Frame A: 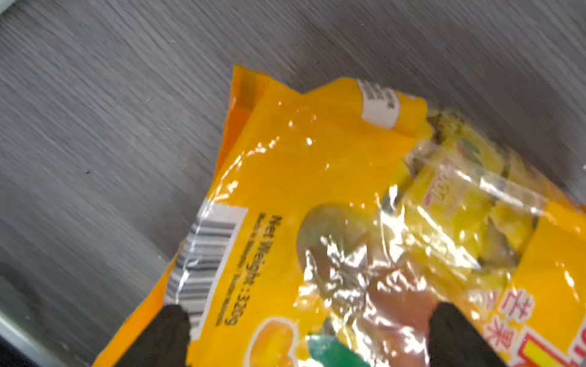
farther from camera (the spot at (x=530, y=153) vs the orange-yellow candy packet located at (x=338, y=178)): The spot at (x=530, y=153).
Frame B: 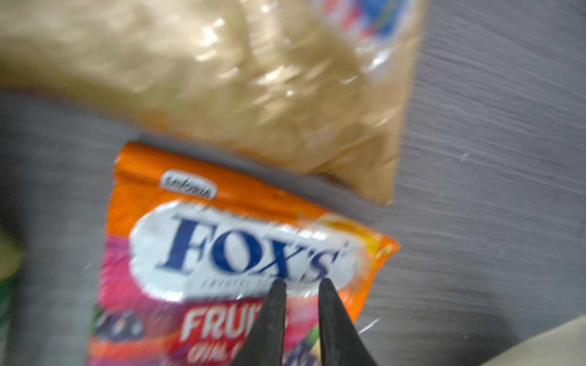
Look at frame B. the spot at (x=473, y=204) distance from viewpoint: 134 mm.
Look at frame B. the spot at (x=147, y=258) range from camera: 77 mm.
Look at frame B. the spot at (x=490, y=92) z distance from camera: 127 mm.
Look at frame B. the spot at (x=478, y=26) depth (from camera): 121 mm.
